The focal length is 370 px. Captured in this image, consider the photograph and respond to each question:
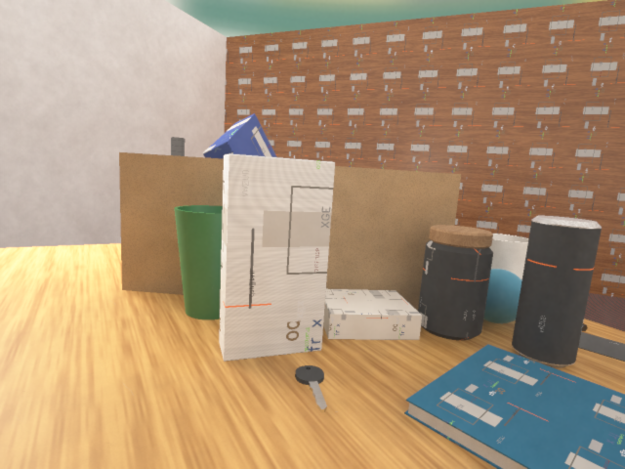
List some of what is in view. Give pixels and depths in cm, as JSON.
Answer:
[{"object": "can", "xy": [555, 289], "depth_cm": 32.3}, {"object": "cup", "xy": [200, 258], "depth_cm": 37.1}, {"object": "box", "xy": [369, 316], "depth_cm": 36.2}, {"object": "jar", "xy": [455, 281], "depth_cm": 36.5}]

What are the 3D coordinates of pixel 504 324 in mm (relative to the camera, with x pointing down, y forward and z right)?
(106, 430, 225)

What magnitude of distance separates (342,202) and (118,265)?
37.5 cm

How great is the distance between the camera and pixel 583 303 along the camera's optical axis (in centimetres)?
32.4

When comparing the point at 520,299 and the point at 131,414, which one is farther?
the point at 520,299

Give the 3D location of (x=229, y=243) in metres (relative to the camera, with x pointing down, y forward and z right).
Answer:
(0.007, 0.292, -0.065)

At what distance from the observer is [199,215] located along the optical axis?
35.9 cm

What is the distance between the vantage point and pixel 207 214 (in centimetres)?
35.9

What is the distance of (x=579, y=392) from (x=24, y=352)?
43.8 centimetres

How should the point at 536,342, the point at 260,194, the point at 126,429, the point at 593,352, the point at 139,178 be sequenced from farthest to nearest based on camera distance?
the point at 139,178 → the point at 593,352 → the point at 536,342 → the point at 260,194 → the point at 126,429

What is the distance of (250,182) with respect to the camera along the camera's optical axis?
0.289 m

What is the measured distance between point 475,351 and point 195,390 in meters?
0.259

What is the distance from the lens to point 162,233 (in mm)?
448

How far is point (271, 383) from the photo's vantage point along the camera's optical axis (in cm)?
28.1

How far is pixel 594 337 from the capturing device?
40.8 centimetres

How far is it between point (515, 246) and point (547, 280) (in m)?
0.141

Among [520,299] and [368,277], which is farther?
[368,277]

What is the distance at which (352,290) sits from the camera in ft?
1.416
